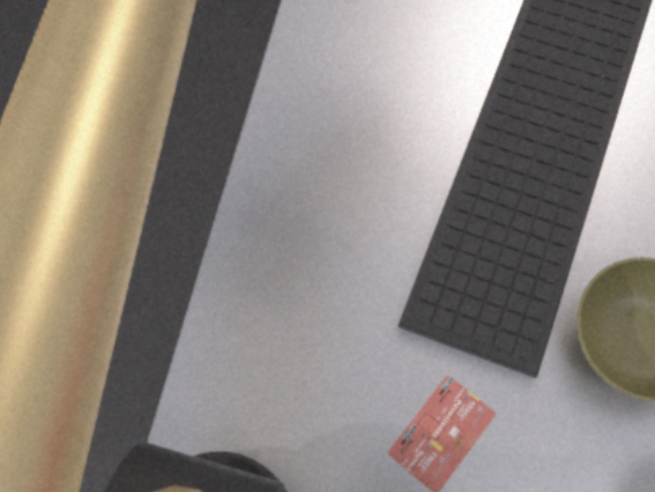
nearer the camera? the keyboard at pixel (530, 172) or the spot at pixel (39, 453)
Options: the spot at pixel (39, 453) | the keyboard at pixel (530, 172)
the spot at pixel (39, 453)

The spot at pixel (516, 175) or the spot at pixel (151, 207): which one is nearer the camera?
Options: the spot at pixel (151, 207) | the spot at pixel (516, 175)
the spot at pixel (516, 175)

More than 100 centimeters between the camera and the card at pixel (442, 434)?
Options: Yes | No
No

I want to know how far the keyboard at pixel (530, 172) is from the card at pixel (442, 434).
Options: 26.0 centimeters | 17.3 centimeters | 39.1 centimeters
26.0 centimeters

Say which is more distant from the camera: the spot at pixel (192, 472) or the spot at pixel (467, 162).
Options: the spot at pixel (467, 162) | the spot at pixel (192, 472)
the spot at pixel (467, 162)

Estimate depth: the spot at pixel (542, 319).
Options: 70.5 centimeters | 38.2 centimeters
70.5 centimeters

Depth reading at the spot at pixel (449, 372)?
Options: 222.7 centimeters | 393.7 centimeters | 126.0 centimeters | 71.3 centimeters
71.3 centimeters

